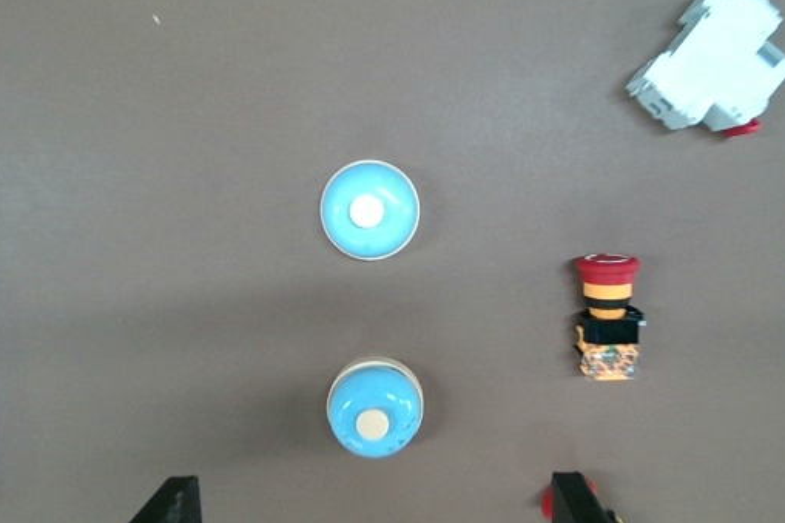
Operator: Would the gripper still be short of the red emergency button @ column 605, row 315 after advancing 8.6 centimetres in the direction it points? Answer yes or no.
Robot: Yes.
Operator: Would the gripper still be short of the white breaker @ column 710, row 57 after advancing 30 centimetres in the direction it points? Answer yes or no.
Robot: No.
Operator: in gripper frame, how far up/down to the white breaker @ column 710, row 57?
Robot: Up by 15.8 centimetres.
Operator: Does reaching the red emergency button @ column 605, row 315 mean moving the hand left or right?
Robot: Right.
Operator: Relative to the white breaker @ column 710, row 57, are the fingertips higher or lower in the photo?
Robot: Lower.
